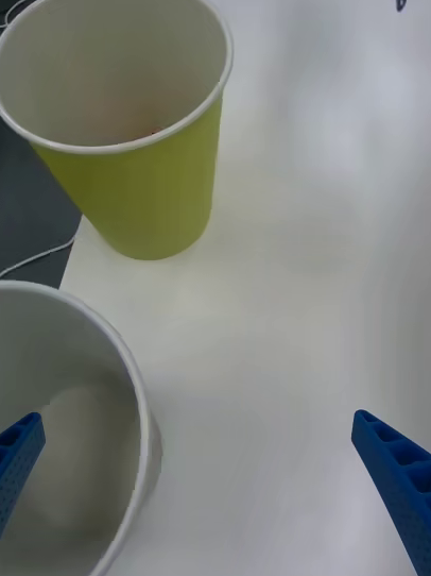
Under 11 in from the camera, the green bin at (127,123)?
No.
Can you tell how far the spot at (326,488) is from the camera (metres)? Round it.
Around 0.44 m.
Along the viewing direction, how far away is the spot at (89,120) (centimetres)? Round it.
Around 48 cm.
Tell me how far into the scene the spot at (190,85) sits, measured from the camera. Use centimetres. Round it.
Around 46 cm.
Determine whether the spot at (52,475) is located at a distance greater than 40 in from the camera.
No.
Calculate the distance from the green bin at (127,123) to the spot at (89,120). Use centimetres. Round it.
Around 5 cm.
